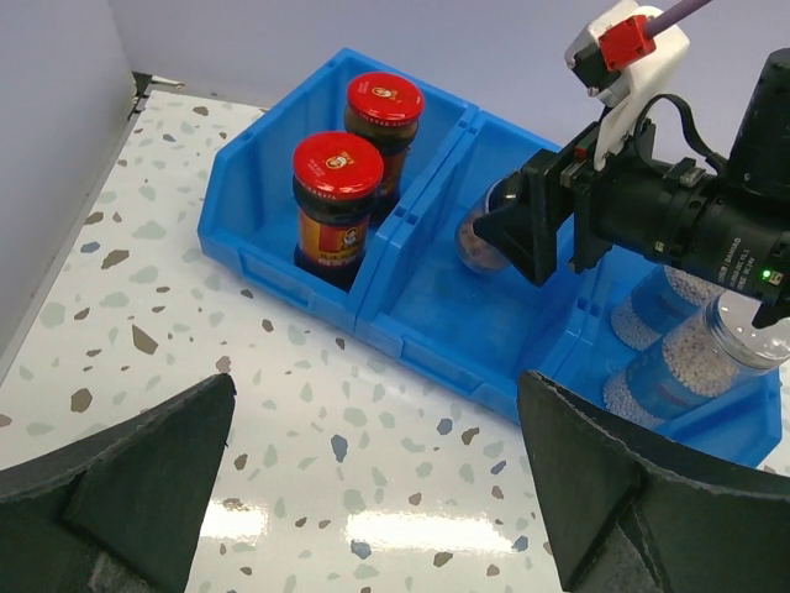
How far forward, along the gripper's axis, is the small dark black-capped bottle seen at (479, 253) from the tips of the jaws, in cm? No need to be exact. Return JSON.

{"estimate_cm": 23}

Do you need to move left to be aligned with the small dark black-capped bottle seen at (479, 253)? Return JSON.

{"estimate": false}

